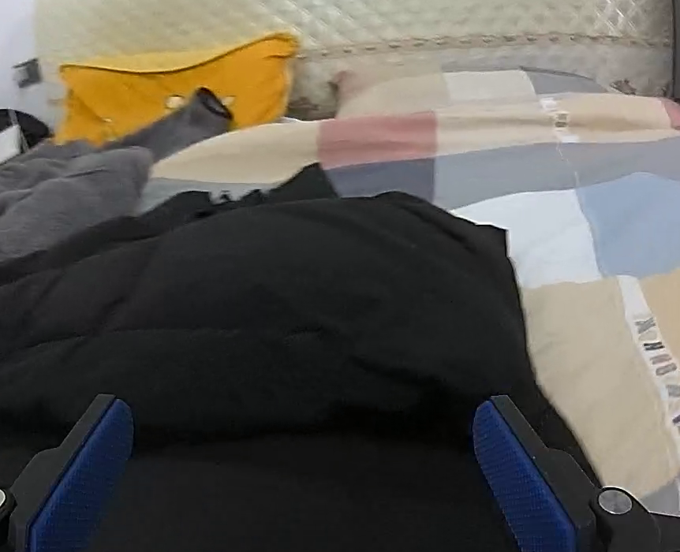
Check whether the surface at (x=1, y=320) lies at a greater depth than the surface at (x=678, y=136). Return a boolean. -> false
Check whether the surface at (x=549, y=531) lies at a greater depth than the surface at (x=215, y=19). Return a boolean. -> false
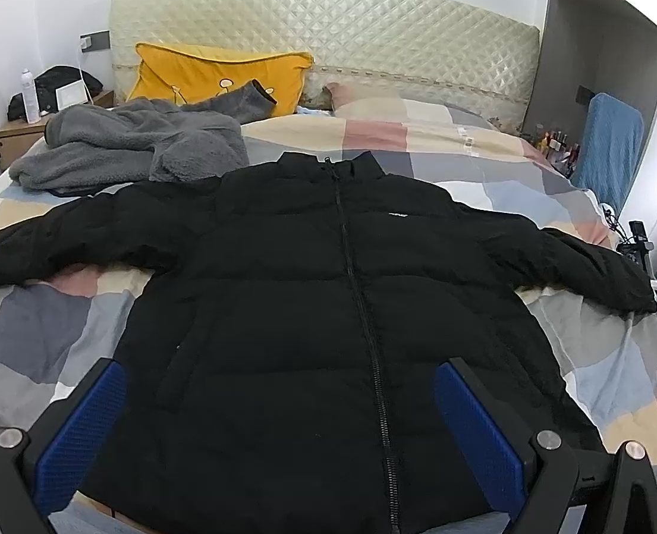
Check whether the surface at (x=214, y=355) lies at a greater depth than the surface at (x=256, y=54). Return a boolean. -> false
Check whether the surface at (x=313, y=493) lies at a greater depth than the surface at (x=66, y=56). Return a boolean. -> false
